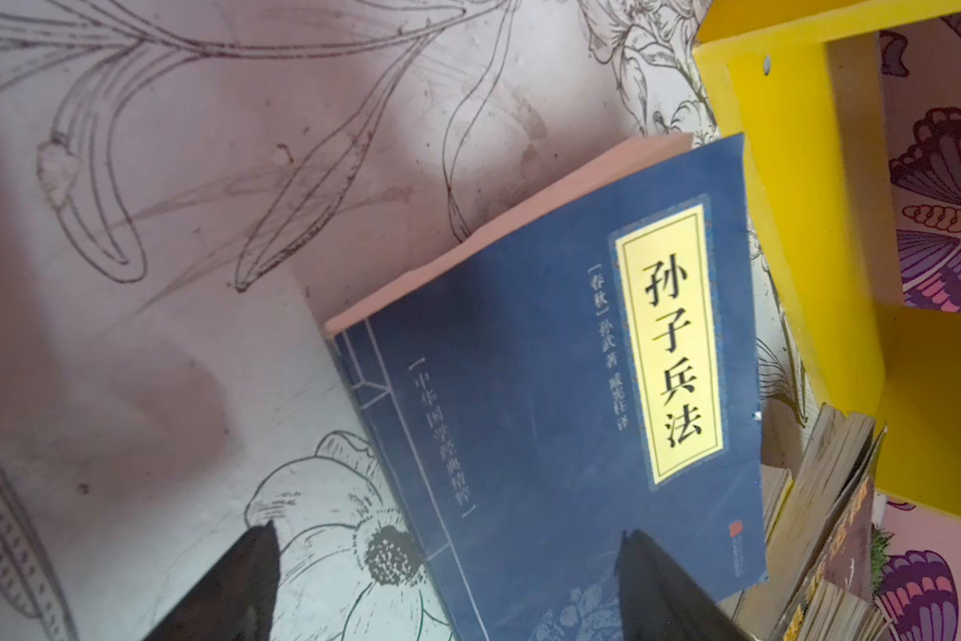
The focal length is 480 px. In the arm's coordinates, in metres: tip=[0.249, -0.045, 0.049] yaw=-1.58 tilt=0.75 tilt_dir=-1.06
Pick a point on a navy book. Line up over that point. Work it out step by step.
Navy book: at (556, 378)
Where the gripper would land: (338, 473)
Offset right in the image ≈ 0.058 m
Offset up in the image ≈ 0.020 m
Image right, in the arm's axes = (cos(yaw), sin(yaw)) = (cos(-1.58), sin(-1.58)) = (-0.009, -1.000)
Image up, in the arm's axes = (-sin(yaw), cos(yaw)) = (1.000, -0.009)
Move = offset right × image right + offset up × image up = 0.058 × (-0.009, -1.000) + 0.020 × (1.000, -0.009) = (0.019, -0.058) m
Goal = tip + move = (0.249, -0.045) + (0.019, -0.058) = (0.268, -0.103) m
Distance to move = √(0.019² + (-0.058)²) = 0.061 m
Lined up before the move (within 0.02 m)? 0.061 ≥ 0.02, so no
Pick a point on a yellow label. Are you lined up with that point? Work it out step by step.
Yellow label: at (660, 253)
Where the gripper would land: (338, 473)
Offset right in the image ≈ 0.090 m
Offset up in the image ≈ 0.053 m
Image right, in the arm's axes = (cos(yaw), sin(yaw)) = (cos(-1.58), sin(-1.58)) = (-0.009, -1.000)
Image up, in the arm's axes = (-sin(yaw), cos(yaw)) = (1.000, -0.009)
Move = offset right × image right + offset up × image up = 0.090 × (-0.009, -1.000) + 0.053 × (1.000, -0.009) = (0.052, -0.090) m
Goal = tip + move = (0.249, -0.045) + (0.052, -0.090) = (0.301, -0.135) m
Distance to move = √(0.052² + (-0.090)²) = 0.104 m
Lined up (within 0.02 m)? 0.104 ≥ 0.02, so no
